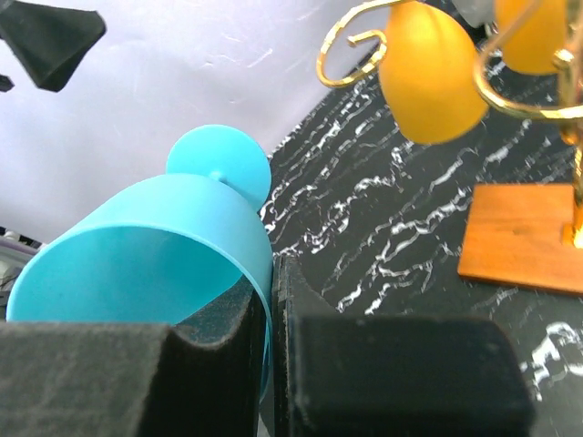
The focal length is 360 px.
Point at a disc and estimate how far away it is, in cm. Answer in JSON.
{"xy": [219, 152], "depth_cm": 24.3}
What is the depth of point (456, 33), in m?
0.262
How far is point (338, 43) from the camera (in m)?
0.723
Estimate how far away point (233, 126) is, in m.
0.724
